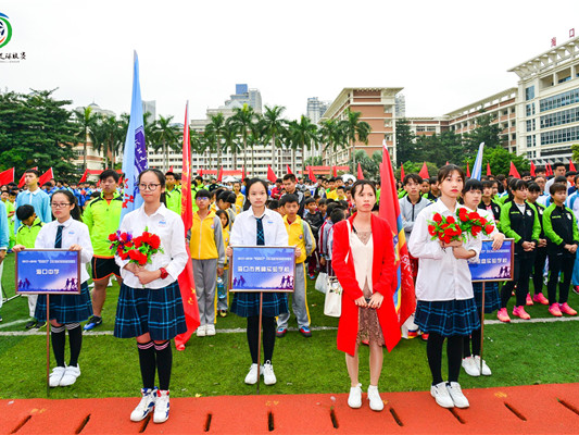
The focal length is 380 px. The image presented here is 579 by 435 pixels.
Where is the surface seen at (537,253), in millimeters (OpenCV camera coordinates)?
(3867, 569, 6074)

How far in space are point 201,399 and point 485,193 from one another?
4.96 metres

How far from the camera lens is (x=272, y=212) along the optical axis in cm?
413

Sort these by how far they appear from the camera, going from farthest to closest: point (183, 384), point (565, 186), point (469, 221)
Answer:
point (565, 186) → point (183, 384) → point (469, 221)

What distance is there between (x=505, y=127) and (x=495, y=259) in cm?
7787

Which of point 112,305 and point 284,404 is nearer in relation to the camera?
point 284,404

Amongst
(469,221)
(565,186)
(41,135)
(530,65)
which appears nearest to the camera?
(469,221)

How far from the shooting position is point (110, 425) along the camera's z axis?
3.18 meters

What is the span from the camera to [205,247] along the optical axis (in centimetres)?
531

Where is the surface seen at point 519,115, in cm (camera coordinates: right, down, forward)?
(3506, -1547, 5917)

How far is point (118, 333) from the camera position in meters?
3.17

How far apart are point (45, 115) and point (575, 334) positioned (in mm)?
41112

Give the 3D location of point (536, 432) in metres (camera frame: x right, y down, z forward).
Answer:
(1.97, 1.72, 3.11)

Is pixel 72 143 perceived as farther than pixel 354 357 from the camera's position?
Yes

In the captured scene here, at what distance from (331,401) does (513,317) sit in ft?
12.4

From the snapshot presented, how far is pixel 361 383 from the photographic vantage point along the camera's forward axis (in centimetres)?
385

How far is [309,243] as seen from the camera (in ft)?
18.1

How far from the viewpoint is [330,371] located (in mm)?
4197

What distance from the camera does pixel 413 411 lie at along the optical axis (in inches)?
134

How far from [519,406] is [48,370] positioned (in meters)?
4.36

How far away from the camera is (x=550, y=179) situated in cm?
1035

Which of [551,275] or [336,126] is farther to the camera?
[336,126]

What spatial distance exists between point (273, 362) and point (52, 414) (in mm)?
2176
